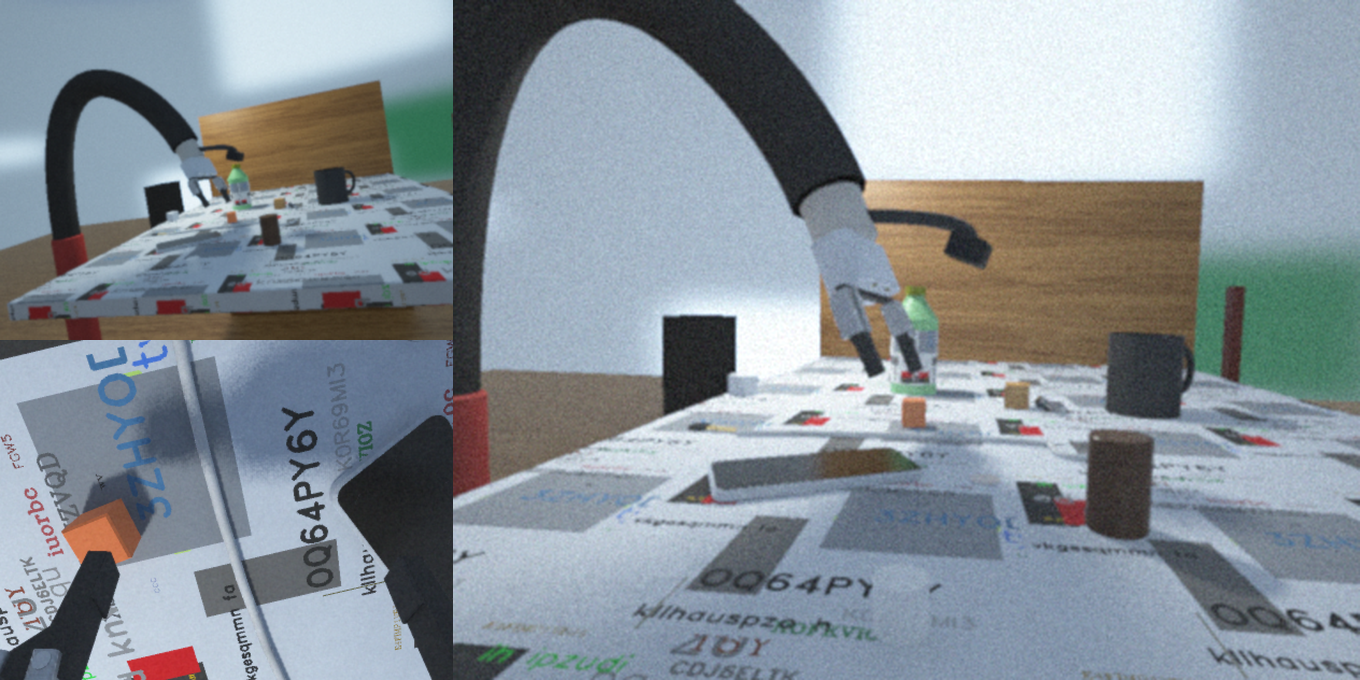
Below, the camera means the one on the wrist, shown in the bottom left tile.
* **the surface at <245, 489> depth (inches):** 7
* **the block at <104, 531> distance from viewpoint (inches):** 6
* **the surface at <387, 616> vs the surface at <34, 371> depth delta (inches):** 2
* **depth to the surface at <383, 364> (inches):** 6
